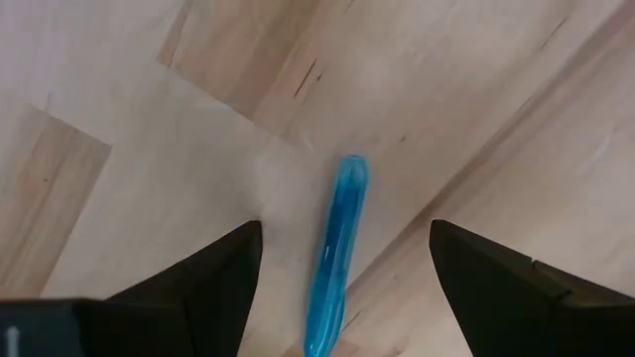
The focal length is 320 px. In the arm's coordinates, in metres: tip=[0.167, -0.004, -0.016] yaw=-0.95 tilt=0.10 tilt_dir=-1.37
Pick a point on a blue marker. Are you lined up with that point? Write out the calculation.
Blue marker: pixel (333, 252)
Going straight down, the gripper lands at: (349, 237)
Gap right in the picture ≈ -0.006 m
Gap up in the picture ≈ -0.005 m
Picture right, in the arm's axes = (cos(yaw), sin(yaw)) = (cos(-0.95), sin(-0.95)) = (0.582, -0.813)
Picture up, in the arm's axes = (-sin(yaw), cos(yaw)) = (0.813, 0.582)
Move = gap right × picture right + gap up × picture up = -0.006 × (0.582, -0.813) + (-0.005) × (0.813, 0.582) = (-0.008, 0.002) m
Goal = tip + move = (0.167, -0.004) + (-0.008, 0.002) = (0.159, -0.002) m
Distance to move = √((-0.008)² + 0.002²) = 0.008 m
Lined up (within 0.02 m)? 0.008 < 0.02, so yes
